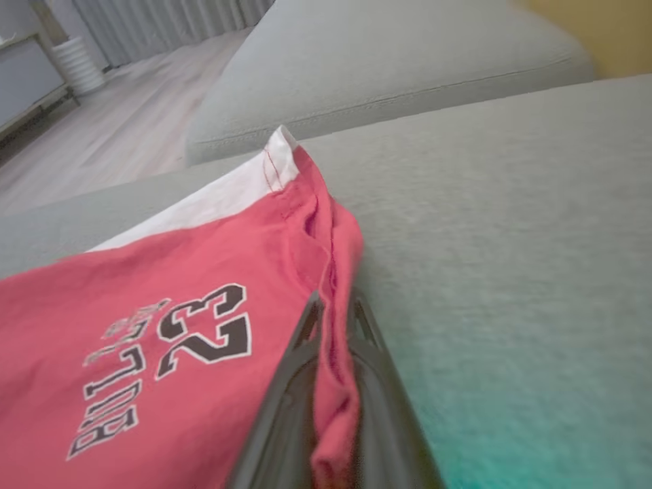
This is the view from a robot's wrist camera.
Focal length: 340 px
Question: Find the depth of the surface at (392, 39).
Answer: 47.0 cm

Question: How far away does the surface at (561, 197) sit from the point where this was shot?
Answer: 15.2 cm

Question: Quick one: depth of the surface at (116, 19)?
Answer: 307.2 cm

